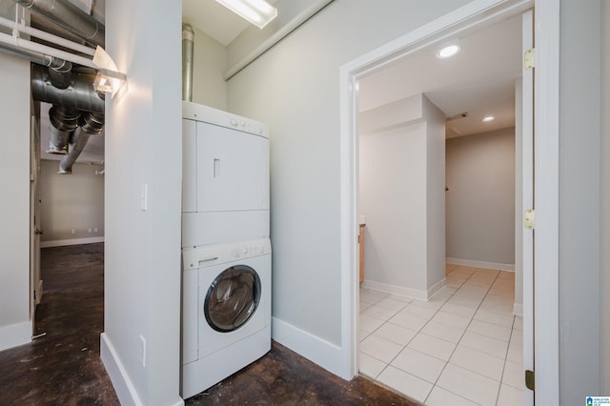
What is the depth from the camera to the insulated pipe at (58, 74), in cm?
208.2
